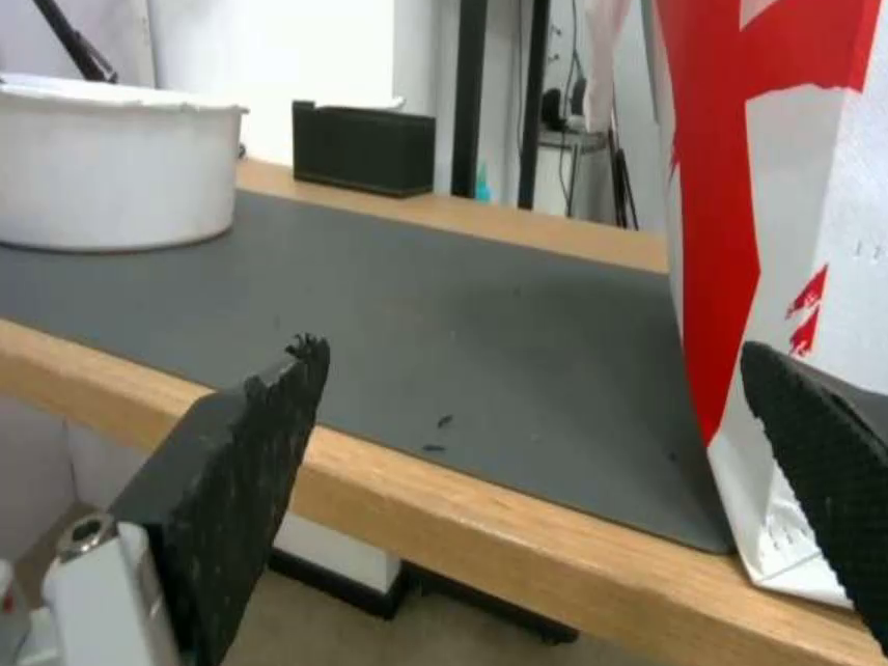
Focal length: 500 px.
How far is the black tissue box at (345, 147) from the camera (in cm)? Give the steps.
Real size ~ 22.7 cm
Opposite edges: (294, 142), (433, 158)
Size in pixels = sqrt((433 - 294)**2 + (158 - 142)**2) = 140 px
Depth = focal length * real size / size in pixels = 500 * 22.7 / 140 = 81.1 cm
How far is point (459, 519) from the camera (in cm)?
19.9
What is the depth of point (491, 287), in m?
0.45
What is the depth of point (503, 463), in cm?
23.2
